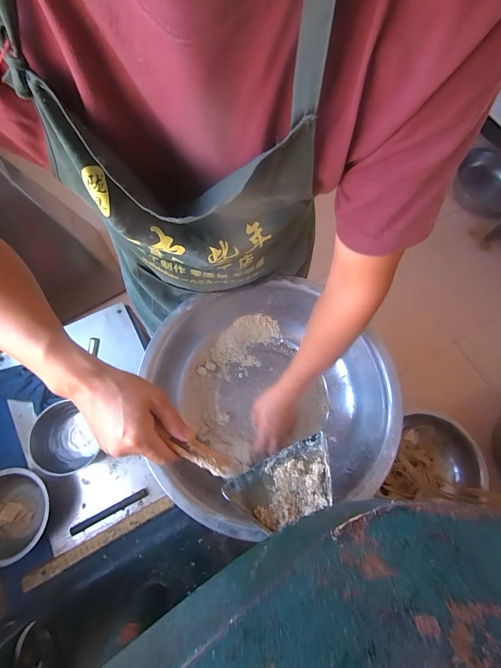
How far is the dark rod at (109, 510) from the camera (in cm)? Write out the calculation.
Edges: (69, 533), (148, 491)
Actual size ≈ 21.9 cm
Size in the image = √((148 − 69)² + (533 − 491)²) = 89 px
Focal length ≈ 310 px
Distance from the camera = focal length × actual size ÷ size in the image = 310 × 21.9 ÷ 89 = 76.3 cm
